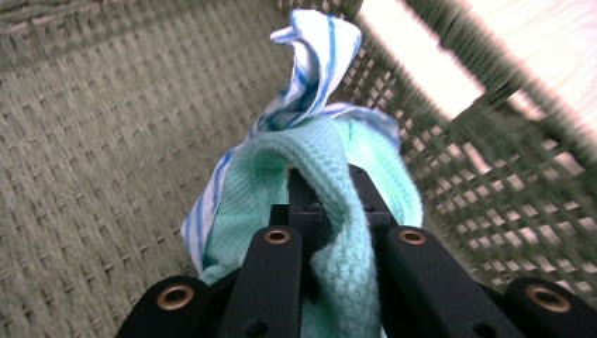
is the point at <311, 199> closer than 0.05 meters to the camera
Answer yes or no.
no
is the point at <171, 103> closer than 0.1 meters to the camera
Answer yes or no.
no
is the point at <590, 166> closer than 0.3 meters to the camera
Answer yes or no.
yes
is the point at <441, 180> closer than 0.4 meters to the camera
Answer yes or no.
yes
is the point at <123, 30> closer than 0.6 meters to the camera
Answer yes or no.
yes
